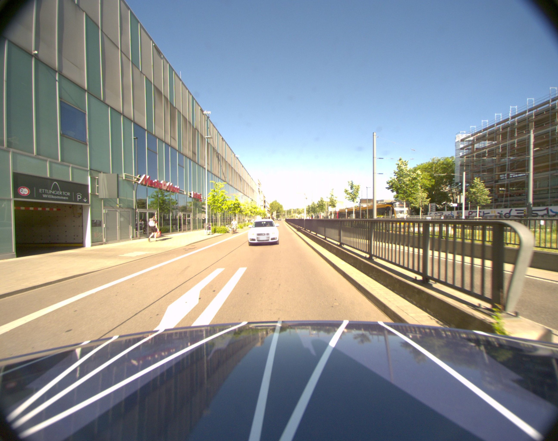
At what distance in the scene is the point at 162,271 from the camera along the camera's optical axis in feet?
23.2

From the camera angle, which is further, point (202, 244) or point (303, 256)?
point (202, 244)

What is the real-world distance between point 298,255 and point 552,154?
52.3 m

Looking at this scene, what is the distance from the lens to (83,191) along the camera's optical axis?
1123 cm

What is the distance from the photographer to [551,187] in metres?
31.3

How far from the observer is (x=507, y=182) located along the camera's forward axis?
3753 centimetres

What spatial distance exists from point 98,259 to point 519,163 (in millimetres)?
63989

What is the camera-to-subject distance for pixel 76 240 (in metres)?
12.1

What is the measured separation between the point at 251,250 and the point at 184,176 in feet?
55.2

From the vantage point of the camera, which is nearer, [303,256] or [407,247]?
[407,247]

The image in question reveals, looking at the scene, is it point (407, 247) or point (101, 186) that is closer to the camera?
point (407, 247)

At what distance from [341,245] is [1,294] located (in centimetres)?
954

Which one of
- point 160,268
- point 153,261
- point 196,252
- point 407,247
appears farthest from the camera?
point 196,252

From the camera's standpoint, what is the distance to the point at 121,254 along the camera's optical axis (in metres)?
10.3

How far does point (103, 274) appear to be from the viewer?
7.04 meters

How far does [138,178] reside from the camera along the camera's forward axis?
52.1ft

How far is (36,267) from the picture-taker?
7512mm

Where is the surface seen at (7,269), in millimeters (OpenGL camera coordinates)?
(-9845, -1700, -7085)

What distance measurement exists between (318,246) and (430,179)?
208 feet

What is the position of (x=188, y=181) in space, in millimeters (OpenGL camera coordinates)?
(-11171, 5032, -23793)

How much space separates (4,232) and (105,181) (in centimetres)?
483

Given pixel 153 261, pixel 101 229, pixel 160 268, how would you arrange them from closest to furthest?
pixel 160 268 → pixel 153 261 → pixel 101 229

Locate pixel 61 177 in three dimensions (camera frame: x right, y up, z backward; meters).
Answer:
(-11.32, 2.31, -10.12)
